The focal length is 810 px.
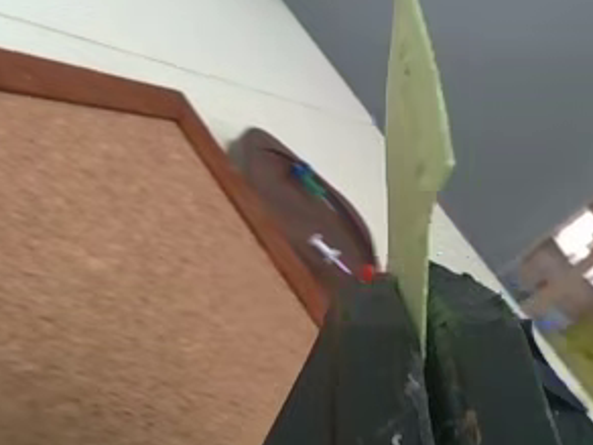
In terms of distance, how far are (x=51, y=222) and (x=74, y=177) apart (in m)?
0.03

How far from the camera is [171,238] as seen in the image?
0.26 metres

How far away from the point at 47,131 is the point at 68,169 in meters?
0.01

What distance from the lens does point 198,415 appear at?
204mm

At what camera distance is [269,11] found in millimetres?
729

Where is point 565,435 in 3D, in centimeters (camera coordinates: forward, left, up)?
(6.4, -2.2, -1.7)

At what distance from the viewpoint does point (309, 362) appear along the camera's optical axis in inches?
3.00

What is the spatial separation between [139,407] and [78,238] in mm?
53

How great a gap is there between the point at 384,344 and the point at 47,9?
0.33m

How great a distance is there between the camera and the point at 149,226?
0.826 ft

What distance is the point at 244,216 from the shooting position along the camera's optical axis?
309 mm

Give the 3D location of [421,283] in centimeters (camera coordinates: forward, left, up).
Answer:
(8.1, -1.3, -0.6)

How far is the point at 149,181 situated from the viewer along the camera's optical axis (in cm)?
27.2

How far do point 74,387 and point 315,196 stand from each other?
236 mm

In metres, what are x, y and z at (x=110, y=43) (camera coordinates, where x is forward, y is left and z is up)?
(0.392, 0.089, 0.087)

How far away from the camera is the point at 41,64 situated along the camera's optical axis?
0.27 metres

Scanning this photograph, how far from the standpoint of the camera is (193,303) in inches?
9.46
